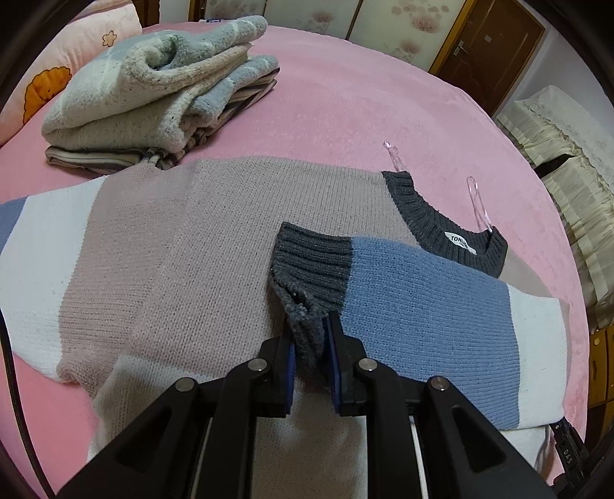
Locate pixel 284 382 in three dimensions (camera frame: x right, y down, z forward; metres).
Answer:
(-0.007, 0.041, 0.072)

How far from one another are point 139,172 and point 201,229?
0.08m

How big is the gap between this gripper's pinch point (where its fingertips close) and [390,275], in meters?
0.06

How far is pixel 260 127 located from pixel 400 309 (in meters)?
0.21

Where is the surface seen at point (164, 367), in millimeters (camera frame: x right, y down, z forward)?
(-68, 51, 90)

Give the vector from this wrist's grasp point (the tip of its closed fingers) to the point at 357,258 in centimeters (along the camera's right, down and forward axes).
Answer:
(3.0, -3.6, 0.6)

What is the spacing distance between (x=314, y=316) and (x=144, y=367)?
0.289 ft

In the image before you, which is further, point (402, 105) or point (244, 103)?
point (402, 105)

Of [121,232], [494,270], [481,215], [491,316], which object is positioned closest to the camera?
[121,232]

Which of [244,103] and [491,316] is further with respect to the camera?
[244,103]

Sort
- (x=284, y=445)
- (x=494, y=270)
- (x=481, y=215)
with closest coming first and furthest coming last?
(x=284, y=445), (x=494, y=270), (x=481, y=215)

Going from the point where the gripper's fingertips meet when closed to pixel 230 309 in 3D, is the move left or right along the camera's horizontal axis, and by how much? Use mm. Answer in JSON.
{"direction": "left", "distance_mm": 37}

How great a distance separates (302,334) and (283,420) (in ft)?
0.15

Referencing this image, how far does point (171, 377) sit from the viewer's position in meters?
0.09

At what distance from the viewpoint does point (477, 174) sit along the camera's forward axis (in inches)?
10.76

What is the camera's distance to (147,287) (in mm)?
104

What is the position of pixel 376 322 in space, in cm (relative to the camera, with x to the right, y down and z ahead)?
(3.9, 3.4, 12.3)

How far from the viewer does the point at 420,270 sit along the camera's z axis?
143 millimetres

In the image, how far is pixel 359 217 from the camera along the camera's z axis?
15.6 cm

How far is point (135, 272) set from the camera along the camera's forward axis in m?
0.11

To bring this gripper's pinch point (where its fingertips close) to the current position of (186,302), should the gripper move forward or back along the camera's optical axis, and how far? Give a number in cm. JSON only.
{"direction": "back", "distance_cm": 2.4}

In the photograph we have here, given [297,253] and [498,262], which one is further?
[498,262]

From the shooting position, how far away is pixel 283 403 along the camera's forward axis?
6.3 centimetres

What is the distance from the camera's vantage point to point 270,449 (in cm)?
8.6

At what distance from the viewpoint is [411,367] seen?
4.35 inches

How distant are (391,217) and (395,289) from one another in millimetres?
57

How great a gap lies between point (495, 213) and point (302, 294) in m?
0.29
